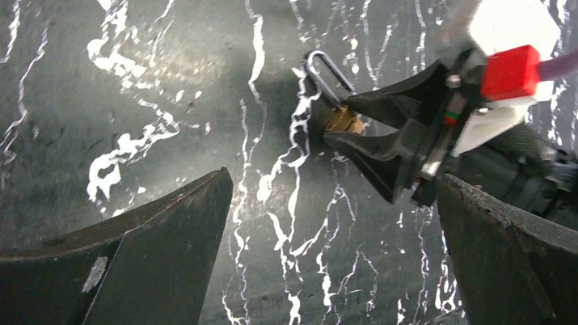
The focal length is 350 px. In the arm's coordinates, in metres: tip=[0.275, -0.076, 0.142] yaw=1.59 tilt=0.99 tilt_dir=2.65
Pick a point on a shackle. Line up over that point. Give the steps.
Shackle: pixel (328, 74)
Spot straight below the gripper: (225, 150)
Error right in the image ≈ 0.089 m
Error up in the image ≈ 0.059 m
Image right, in the arm's axes = (cos(yaw), sin(yaw)) = (cos(1.59), sin(1.59)) = (-0.019, 1.000)
Image up, in the arm's axes = (-sin(yaw), cos(yaw)) = (-1.000, -0.019)
Move = error right * image right + error up * image up = 0.089 * (-0.019, 1.000) + 0.059 * (-1.000, -0.019) = (-0.061, 0.088) m
Target = tip + move = (0.275, -0.076) + (-0.061, 0.088) = (0.214, 0.012) m
Length of the move = sqrt((-0.061)^2 + 0.088^2) = 0.107 m
Already lined up (within 0.02 m)? 0.107 >= 0.02, so no
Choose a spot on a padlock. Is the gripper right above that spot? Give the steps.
Padlock: pixel (343, 121)
Spot straight below the gripper: (225, 150)
Error right in the image ≈ 0.096 m
Error up in the image ≈ 0.020 m
Image right, in the arm's axes = (cos(yaw), sin(yaw)) = (cos(1.59), sin(1.59)) = (-0.019, 1.000)
Image up, in the arm's axes = (-sin(yaw), cos(yaw)) = (-1.000, -0.019)
Move = error right * image right + error up * image up = 0.096 * (-0.019, 1.000) + 0.020 * (-1.000, -0.019) = (-0.022, 0.096) m
Target = tip + move = (0.275, -0.076) + (-0.022, 0.096) = (0.253, 0.020) m
Length of the move = sqrt((-0.022)^2 + 0.096^2) = 0.098 m
Lined up (within 0.02 m)? 0.098 >= 0.02, so no
